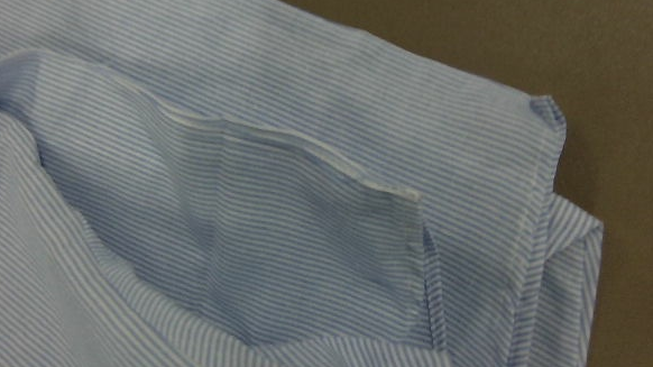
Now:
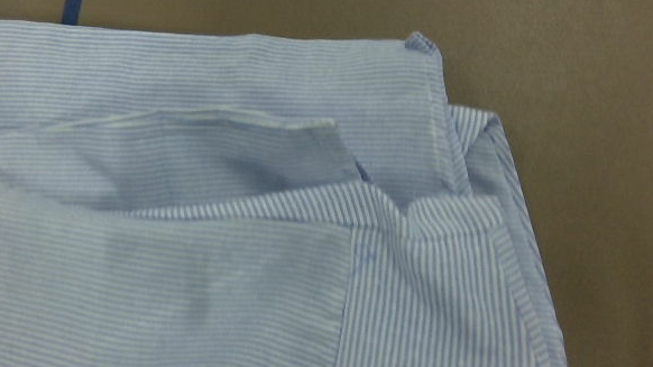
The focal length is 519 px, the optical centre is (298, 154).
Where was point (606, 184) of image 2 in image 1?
out of view
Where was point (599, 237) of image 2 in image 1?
out of view
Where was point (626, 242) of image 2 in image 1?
out of view
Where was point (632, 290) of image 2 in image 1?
out of view
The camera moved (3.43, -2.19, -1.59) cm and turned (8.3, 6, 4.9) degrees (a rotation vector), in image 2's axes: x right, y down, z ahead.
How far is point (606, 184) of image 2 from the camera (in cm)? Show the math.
Match in image 1: out of view, so can't triangulate
Depth ≈ 22.5 cm
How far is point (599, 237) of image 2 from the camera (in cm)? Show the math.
Match in image 1: out of view, so can't triangulate
Depth ≈ 22.2 cm
